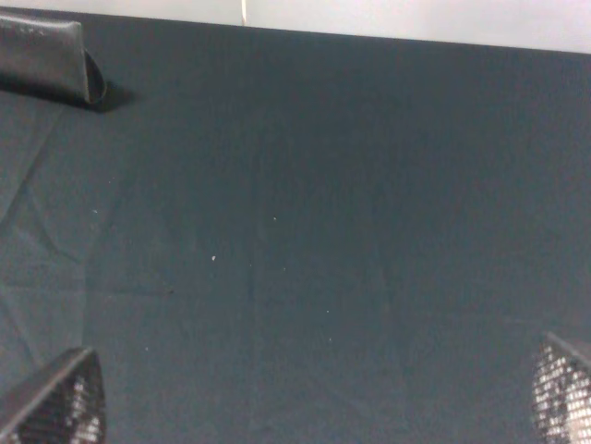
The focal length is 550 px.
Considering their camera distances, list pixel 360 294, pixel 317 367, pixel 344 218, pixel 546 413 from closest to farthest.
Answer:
pixel 546 413 → pixel 317 367 → pixel 360 294 → pixel 344 218

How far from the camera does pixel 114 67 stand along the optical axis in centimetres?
56.5

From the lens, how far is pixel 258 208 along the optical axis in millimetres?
467

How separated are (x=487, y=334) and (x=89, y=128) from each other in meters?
0.382

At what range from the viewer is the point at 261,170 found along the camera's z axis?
1.621 ft

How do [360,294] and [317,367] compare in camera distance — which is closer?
[317,367]

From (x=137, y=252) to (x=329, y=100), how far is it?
249 mm

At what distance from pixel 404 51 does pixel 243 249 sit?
1.047 feet

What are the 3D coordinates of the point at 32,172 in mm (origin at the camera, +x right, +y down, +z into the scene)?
(-220, -45, 476)

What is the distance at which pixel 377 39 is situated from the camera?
628 millimetres

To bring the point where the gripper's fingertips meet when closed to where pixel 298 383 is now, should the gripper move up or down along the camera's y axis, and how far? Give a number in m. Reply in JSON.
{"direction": "down", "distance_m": 0.076}

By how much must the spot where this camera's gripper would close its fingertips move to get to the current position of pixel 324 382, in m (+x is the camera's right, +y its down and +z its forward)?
(0.017, 0.075, 0.258)

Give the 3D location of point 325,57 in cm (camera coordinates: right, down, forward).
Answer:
(3.5, -18.0, 60.1)

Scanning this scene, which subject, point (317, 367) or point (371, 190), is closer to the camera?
point (317, 367)

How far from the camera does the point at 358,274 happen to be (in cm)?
43.4

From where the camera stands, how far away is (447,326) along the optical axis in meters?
0.410

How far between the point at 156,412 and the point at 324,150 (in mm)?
271

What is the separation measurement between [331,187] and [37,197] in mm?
244

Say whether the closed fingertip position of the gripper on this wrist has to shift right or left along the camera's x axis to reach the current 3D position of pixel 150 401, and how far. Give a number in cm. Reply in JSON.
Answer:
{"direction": "left", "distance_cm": 9.7}

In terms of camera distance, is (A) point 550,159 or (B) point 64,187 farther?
(A) point 550,159

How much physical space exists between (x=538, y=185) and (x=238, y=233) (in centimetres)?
27.4

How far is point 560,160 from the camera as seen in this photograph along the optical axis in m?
0.527

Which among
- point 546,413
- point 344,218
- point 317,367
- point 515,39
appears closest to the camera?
point 546,413

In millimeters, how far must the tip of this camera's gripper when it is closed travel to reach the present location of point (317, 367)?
273

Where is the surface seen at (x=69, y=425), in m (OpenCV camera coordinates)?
(-0.040, 0.035, 0.100)

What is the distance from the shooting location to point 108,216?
1.482 feet

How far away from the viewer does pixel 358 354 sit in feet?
1.287
